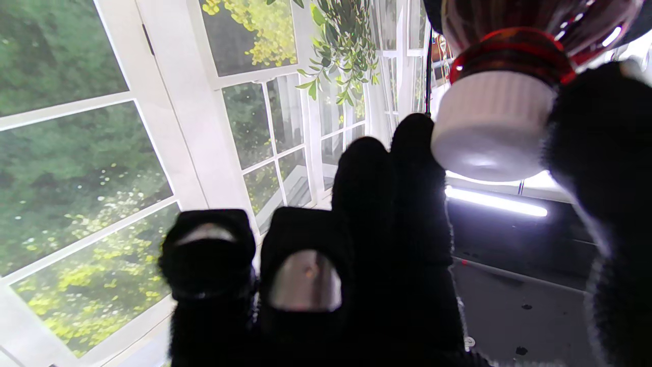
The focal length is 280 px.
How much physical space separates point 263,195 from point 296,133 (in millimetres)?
170

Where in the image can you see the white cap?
(491, 125)

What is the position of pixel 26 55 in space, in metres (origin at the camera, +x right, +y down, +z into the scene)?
(-0.330, -0.135, 0.292)

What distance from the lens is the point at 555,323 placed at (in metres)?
2.237

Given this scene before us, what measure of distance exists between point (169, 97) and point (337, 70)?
0.435 metres

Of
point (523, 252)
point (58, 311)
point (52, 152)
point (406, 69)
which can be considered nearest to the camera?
point (52, 152)

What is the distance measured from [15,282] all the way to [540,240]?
3.067 meters

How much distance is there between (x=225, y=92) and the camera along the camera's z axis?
0.490 meters

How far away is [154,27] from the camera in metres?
0.379

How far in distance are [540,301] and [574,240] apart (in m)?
0.596

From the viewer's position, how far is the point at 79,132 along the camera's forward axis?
1.126 ft

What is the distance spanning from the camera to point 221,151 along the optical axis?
0.514 metres

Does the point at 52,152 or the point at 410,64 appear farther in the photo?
the point at 410,64

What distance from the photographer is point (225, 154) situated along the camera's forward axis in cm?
52.2

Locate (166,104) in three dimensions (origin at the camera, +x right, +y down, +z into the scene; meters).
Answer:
(-0.250, -0.115, 0.416)

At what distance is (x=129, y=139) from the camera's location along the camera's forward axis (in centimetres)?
38.9

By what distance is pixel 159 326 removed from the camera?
50.4cm

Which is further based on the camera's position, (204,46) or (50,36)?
(204,46)
